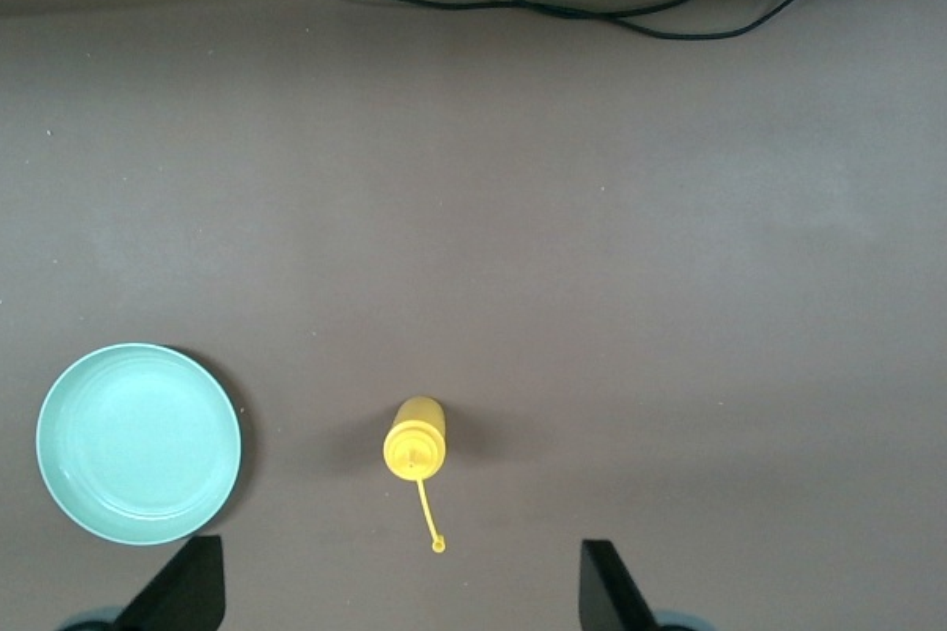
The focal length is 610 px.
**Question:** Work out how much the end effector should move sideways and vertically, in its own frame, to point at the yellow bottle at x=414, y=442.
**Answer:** To center the yellow bottle at x=414, y=442 on the tool axis, the gripper moves 11 mm left and 58 mm down.

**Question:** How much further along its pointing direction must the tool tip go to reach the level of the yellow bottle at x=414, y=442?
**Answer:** The remaining forward travel before the fingers are even with the yellow bottle at x=414, y=442 is 290 mm.

